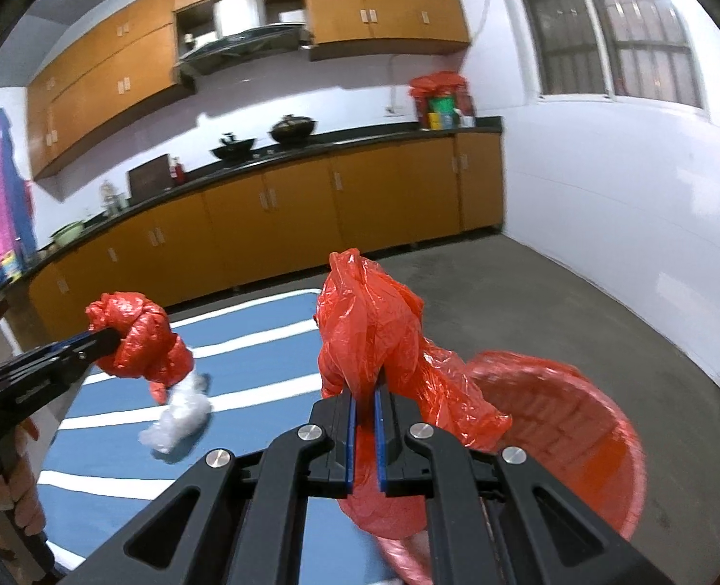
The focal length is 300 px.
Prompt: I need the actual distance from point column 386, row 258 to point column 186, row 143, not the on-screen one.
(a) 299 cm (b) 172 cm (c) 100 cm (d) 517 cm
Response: b

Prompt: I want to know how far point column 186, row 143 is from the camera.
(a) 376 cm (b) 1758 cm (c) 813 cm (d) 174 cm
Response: d

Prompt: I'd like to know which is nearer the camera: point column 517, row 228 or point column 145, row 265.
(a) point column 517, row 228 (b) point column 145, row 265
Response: b

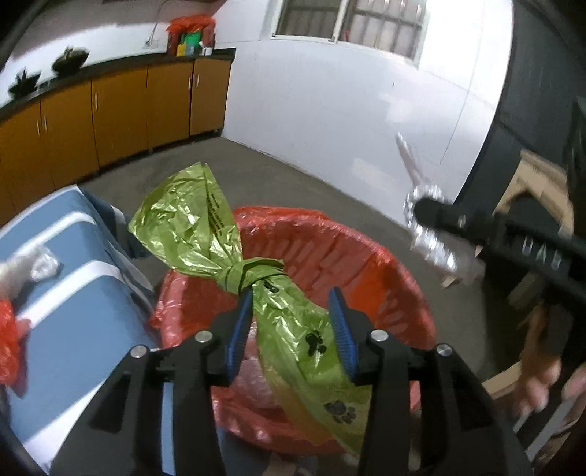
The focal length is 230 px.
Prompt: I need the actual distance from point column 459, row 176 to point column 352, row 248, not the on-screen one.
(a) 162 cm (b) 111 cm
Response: b

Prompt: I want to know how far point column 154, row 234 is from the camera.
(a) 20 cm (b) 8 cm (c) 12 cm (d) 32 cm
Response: c

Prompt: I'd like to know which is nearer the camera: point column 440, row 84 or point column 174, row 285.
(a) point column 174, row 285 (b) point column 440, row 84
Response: a

